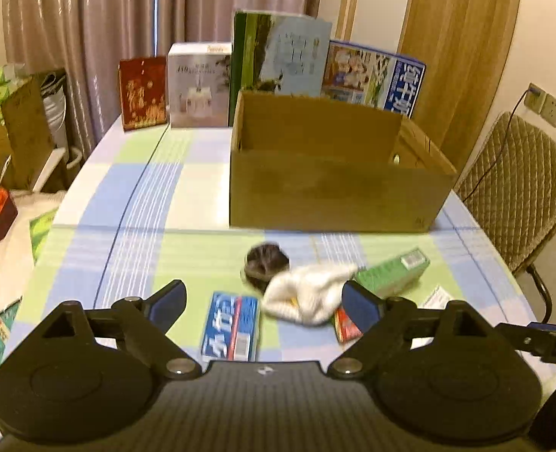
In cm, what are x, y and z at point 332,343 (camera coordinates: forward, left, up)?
(30.1, -6.3, -13.3)

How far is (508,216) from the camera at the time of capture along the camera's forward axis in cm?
72.5

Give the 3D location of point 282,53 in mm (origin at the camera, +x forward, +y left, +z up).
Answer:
(513, -14, 355)

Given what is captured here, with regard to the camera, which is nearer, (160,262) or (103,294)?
(103,294)

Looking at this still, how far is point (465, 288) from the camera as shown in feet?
1.23

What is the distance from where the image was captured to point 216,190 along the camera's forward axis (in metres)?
0.46

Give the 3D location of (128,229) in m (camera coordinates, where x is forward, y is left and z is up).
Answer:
(0.376, 0.218, -0.007)

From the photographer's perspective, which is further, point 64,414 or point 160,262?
point 160,262

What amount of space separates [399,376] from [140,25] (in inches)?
62.87

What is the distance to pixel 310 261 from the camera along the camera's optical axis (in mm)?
386

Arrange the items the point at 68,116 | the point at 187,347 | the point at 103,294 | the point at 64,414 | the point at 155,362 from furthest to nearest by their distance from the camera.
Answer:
the point at 68,116 > the point at 103,294 > the point at 187,347 > the point at 155,362 > the point at 64,414

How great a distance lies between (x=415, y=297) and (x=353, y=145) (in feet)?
1.09

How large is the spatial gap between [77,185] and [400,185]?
1.769 feet

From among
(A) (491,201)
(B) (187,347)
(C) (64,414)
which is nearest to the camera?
(C) (64,414)

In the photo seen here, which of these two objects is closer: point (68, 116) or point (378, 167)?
point (378, 167)

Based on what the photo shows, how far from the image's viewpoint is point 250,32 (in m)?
0.47

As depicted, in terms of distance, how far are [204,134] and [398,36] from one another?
2.006 feet

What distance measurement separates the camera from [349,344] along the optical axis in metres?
0.30

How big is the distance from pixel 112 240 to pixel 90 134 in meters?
1.43

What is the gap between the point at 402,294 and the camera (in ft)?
1.18

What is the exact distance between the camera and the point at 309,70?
55.0 centimetres

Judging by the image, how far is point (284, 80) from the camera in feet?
1.84

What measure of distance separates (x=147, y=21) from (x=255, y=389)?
1549mm
